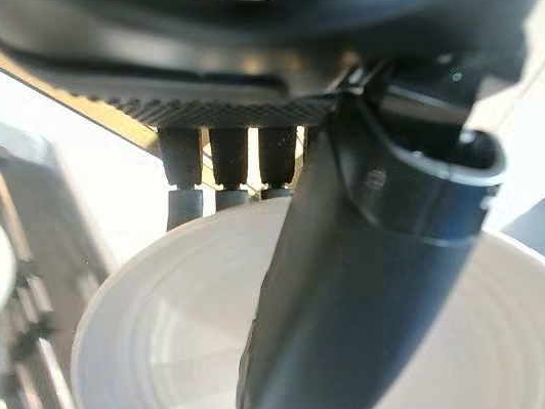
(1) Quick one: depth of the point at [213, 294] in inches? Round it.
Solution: ~5 inches
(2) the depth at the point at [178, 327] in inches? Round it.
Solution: ~5 inches
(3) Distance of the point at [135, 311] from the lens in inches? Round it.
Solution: ~5 inches
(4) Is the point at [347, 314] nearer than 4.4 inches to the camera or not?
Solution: yes
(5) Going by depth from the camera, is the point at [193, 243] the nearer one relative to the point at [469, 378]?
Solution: yes
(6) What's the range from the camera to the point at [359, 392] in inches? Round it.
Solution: ~3 inches
